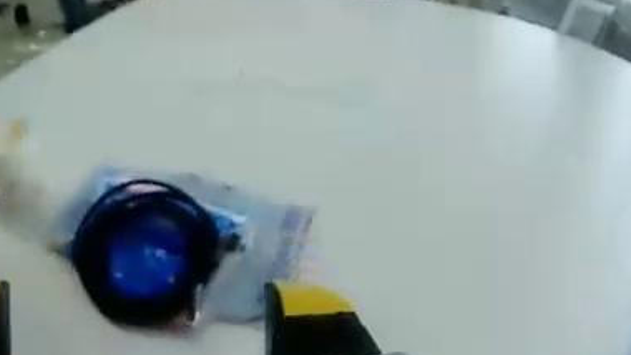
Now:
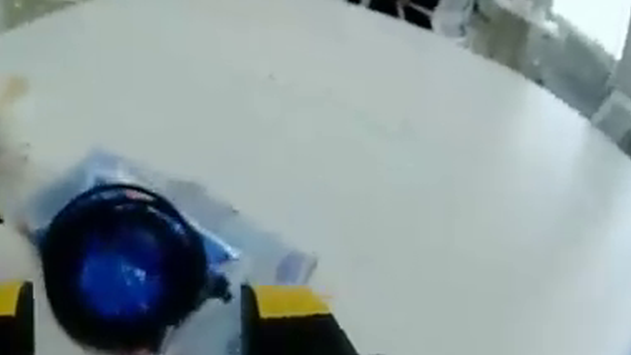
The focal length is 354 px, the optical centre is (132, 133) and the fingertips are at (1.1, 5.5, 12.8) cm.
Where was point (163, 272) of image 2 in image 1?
[184, 250]
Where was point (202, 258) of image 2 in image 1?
[213, 230]
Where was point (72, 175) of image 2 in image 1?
[84, 190]
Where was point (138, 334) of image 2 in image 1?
[171, 305]
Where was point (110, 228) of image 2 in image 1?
[128, 223]
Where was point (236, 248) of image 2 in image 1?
[241, 215]
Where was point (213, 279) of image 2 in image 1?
[225, 238]
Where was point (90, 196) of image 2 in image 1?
[105, 201]
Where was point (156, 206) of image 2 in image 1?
[166, 194]
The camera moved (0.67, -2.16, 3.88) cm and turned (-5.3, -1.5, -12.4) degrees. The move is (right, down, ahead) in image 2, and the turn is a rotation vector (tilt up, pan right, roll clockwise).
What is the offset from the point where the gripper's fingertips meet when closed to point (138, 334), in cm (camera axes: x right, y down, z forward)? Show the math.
Same point in image 1: (171, 305)
Lens distortion: too large to triangulate
Estimated depth ≈ 18.1 cm
Right of the camera ≈ 0.3 cm
Down from the camera ≈ 11.7 cm
Offset = (right, down, depth) - fingertips = (0.3, 11.7, 18.1) - (1.1, 5.5, 12.8) = (-0.8, 6.2, 5.3) cm
Between the fingers? no
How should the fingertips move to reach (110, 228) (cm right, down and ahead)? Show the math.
Same point in image 1: (128, 223)
Lens distortion: small
Corrected for the turn = (128, 223) rotated by (5.3, 1.5, 12.4) degrees = (122, 187)
Parallax in y = 187 - 228 = -41 px
Pixels from centre = 187 - 133 = 54 px
Depth = (focal length × move down - pixels from centre × move ahead) / parallax = (354 × (-2.16) - 54 × 3.88) / (-41) = (-764.64 - 209.52) / (-41) = -974.16 / (-41) = 23.8 cm
Right of the camera ≈ -1.5 cm
Down from the camera ≈ 6.6 cm
Offset = (right, down, depth) - fingertips = (-1.5, 6.6, 23.8) - (1.1, 5.5, 12.8) = (-2.6, 1.1, 11.0) cm
Between the fingers? no
